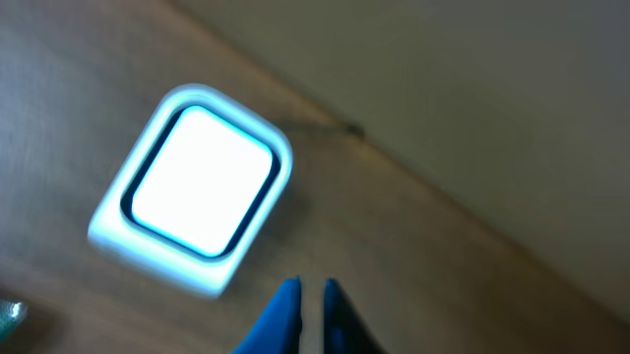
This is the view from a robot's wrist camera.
closer to viewer the point at (175, 157) vs the point at (134, 32) - the point at (175, 157)
closer to viewer the point at (22, 255) vs the point at (241, 60) - the point at (22, 255)
the point at (50, 319) depth - 21.2 centimetres
depth reading for the point at (340, 27) - 23.2 centimetres
the point at (557, 132) distance to camera - 22.6 centimetres
the point at (22, 255) → the point at (340, 27) length - 27.0 centimetres
